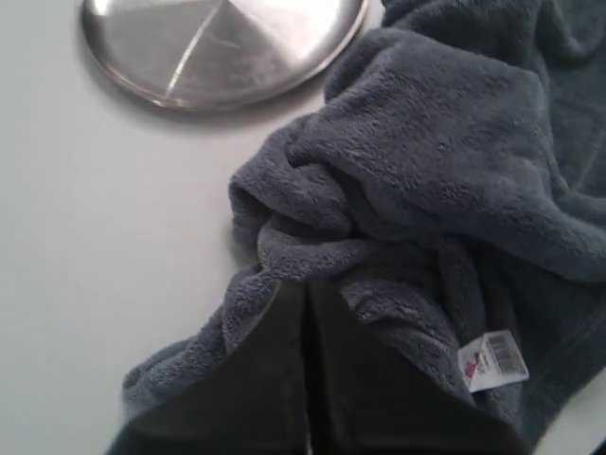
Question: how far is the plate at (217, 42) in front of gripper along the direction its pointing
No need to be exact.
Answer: 13 inches

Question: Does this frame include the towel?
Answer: yes

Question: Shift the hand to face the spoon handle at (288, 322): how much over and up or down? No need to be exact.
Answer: not in the image

